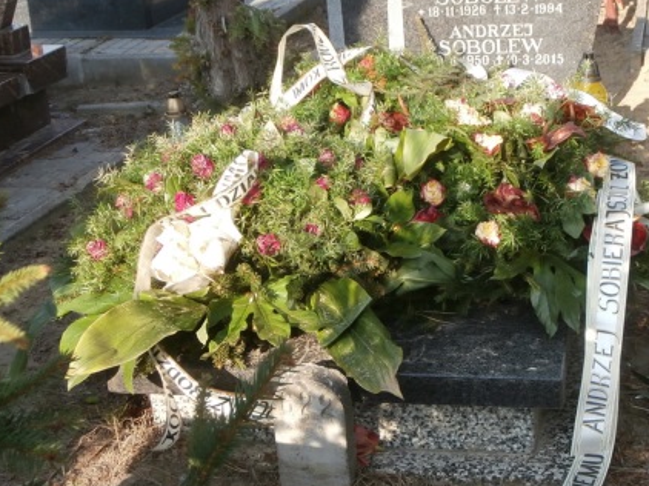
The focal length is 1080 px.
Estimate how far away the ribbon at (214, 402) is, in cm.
222.0
